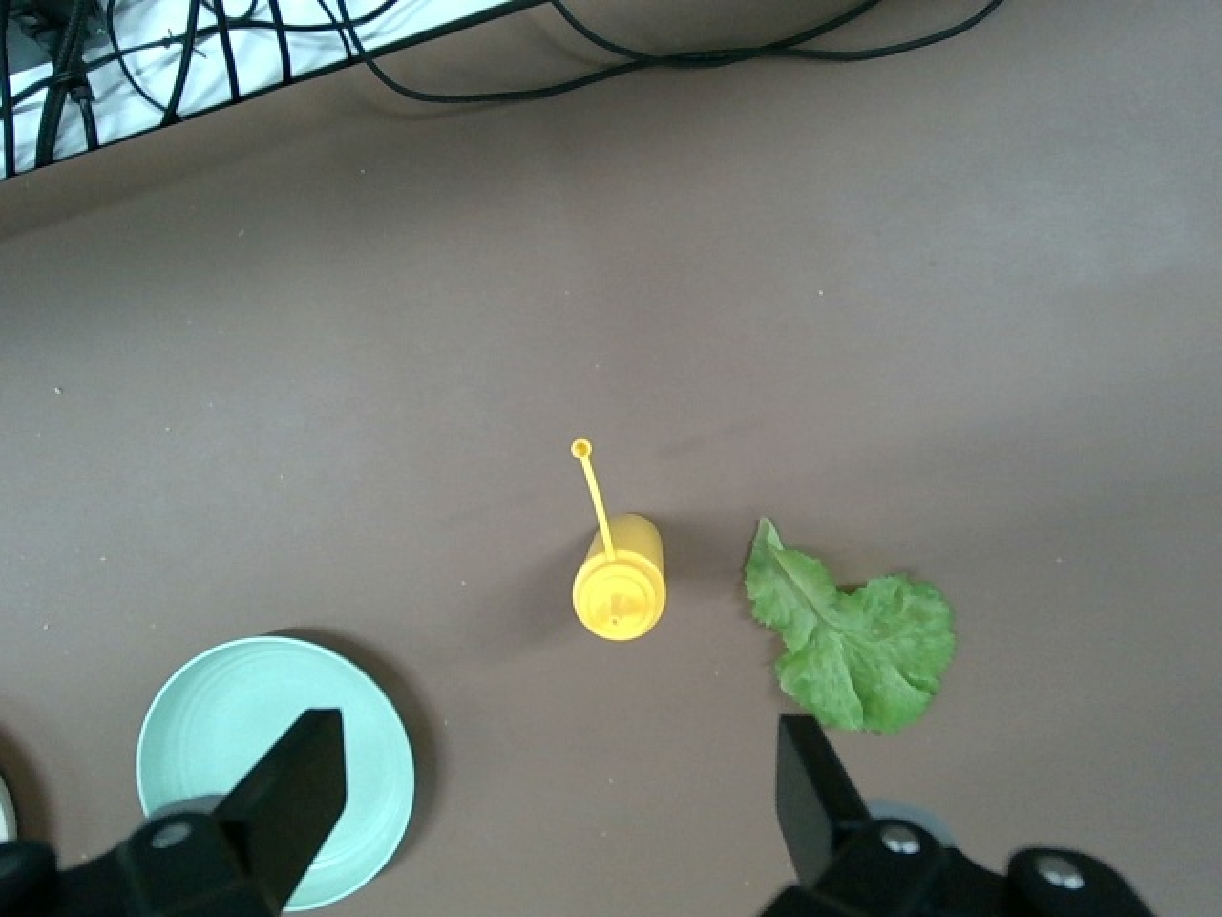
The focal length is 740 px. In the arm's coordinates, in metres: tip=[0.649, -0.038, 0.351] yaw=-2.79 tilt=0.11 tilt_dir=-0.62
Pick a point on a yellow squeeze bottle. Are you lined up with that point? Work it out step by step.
Yellow squeeze bottle: pixel (621, 577)
Going straight down, the gripper lands at: (616, 571)
Offset right in the image ≈ 0.002 m
Offset up in the image ≈ -0.003 m
Image right, in the arm's axes = (cos(yaw), sin(yaw)) = (cos(-2.79), sin(-2.79)) = (-0.939, -0.344)
Image up, in the arm's axes = (-sin(yaw), cos(yaw)) = (0.344, -0.939)
Move = offset right * image right + offset up * image up = 0.002 * (-0.939, -0.344) + (-0.003) * (0.344, -0.939) = (-0.003, 0.002) m
Target = tip + move = (0.649, -0.038) + (-0.003, 0.002) = (0.646, -0.036) m
Distance to move = sqrt((-0.003)^2 + 0.002^2) = 0.004 m
Lined up (within 0.02 m)? 0.004 < 0.02, so yes
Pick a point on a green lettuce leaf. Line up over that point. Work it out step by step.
Green lettuce leaf: pixel (867, 654)
Going straight down, the gripper lands at: (616, 571)
Offset right in the image ≈ 0.162 m
Offset up in the image ≈ -0.083 m
Image right, in the arm's axes = (cos(yaw), sin(yaw)) = (cos(-2.79), sin(-2.79)) = (-0.939, -0.344)
Image up, in the arm's axes = (-sin(yaw), cos(yaw)) = (0.344, -0.939)
Move = offset right * image right + offset up * image up = 0.162 * (-0.939, -0.344) + (-0.083) * (0.344, -0.939) = (-0.181, 0.022) m
Target = tip + move = (0.649, -0.038) + (-0.181, 0.022) = (0.468, -0.016) m
Distance to move = sqrt((-0.181)^2 + 0.022^2) = 0.182 m
Already lined up (within 0.02 m)? 0.182 >= 0.02, so no
